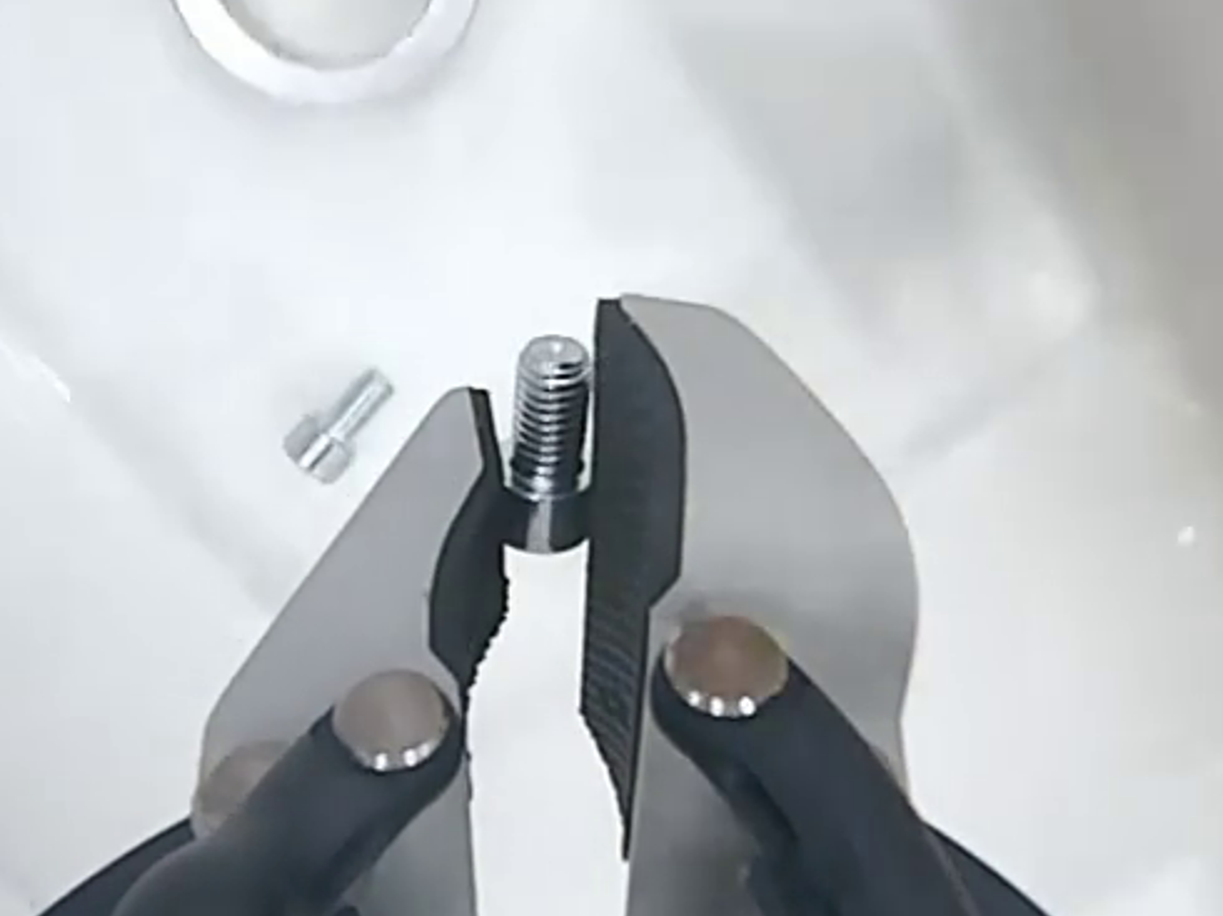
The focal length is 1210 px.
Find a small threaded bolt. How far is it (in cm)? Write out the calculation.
Position in the image: (542, 448)
Opposite edges: (538, 550), (555, 336)
Span in the image = √((555 - 538)² + (550 - 336)²) = 215 px
True span ≈ 2.0 cm
Depth = focal length × true span / span in the image = 1210 × 2.0 / 215 = 11.3 cm
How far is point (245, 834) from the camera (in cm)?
7.7
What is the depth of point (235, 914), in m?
0.072
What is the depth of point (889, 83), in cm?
22.2
